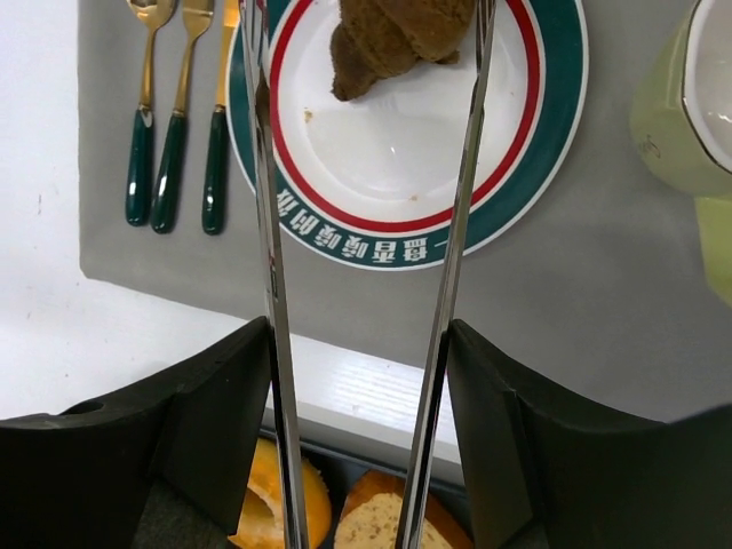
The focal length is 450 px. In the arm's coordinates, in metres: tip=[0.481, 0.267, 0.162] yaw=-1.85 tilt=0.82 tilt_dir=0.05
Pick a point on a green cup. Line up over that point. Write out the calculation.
Green cup: pixel (692, 103)
Spot straight below the gripper: (436, 282)
Offset right in the image ≈ 0.096 m
Offset up in the image ≈ 0.070 m
Image right, in the arm's axes = (cos(yaw), sin(yaw)) = (cos(-1.85), sin(-1.85)) = (-0.276, -0.961)
Image up, in the arm's axes = (-sin(yaw), cos(yaw)) = (0.961, -0.276)
Move = offset right · image right + offset up · image up = 0.096 · (-0.276, -0.961) + 0.070 · (0.961, -0.276) = (0.041, -0.112) m
Goal = tip + move = (0.481, 0.267) + (0.041, -0.112) = (0.522, 0.155) m
Length of the move = √(0.041² + (-0.112)²) = 0.119 m
Already lined up (within 0.02 m)? 0.119 ≥ 0.02, so no
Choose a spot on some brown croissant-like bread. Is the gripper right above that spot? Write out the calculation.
Brown croissant-like bread: pixel (395, 34)
Spot straight below the gripper: (436, 282)
Offset right in the image ≈ -0.017 m
Offset up in the image ≈ 0.131 m
Image right, in the arm's axes = (cos(yaw), sin(yaw)) = (cos(-1.85), sin(-1.85)) = (-0.276, -0.961)
Image up, in the arm's axes = (-sin(yaw), cos(yaw)) = (0.961, -0.276)
Move = offset right · image right + offset up · image up = -0.017 · (-0.276, -0.961) + 0.131 · (0.961, -0.276) = (0.131, -0.020) m
Goal = tip + move = (0.481, 0.267) + (0.131, -0.020) = (0.612, 0.247) m
Length of the move = √(0.131² + (-0.020)²) = 0.133 m
Lined up (within 0.02 m)? 0.133 ≥ 0.02, so no
